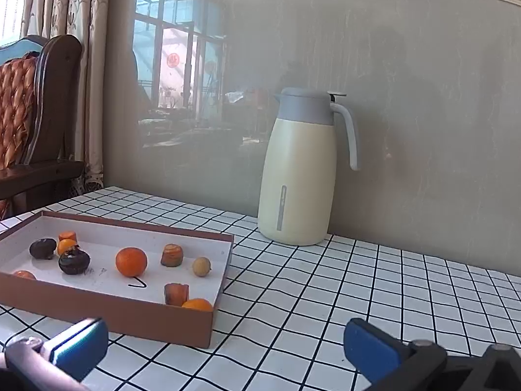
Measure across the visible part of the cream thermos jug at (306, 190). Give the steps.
True size: about 26.8 cm
Opposite edges: (298, 245), (323, 91)
Size in the image = sqrt((323 - 298)^2 + (245 - 91)^2) = 156 px
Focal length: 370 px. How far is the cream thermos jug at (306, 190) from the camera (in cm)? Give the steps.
Depth = focal length * true size / size in the image = 370 * 26.8 / 156 = 63.6 cm
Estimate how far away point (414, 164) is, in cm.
63.3
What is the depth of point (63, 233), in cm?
53.4
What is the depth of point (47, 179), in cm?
78.3
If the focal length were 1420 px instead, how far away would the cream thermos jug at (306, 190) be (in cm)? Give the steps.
Depth = focal length * true size / size in the image = 1420 * 26.8 / 156 = 243.9 cm
